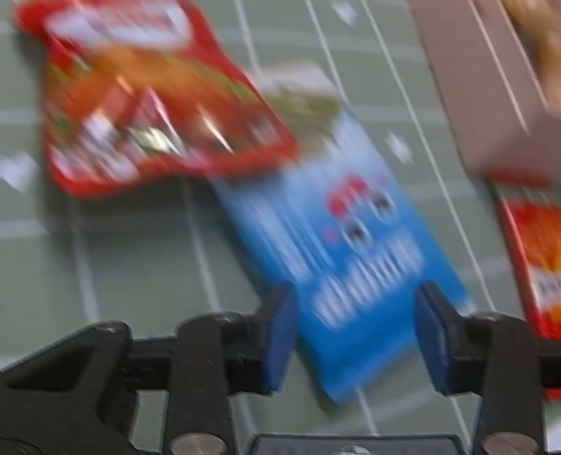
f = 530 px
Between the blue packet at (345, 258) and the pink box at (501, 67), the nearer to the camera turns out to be the blue packet.
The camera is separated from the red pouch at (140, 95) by 194 millimeters.
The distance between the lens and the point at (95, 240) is 195 millimeters.
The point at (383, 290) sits 221 millimeters from the camera.
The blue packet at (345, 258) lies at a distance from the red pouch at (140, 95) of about 105 millimeters.
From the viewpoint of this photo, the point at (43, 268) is 181 millimeters away.
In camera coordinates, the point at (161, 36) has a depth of 222 millimeters.
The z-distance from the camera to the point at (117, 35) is 210 millimeters.
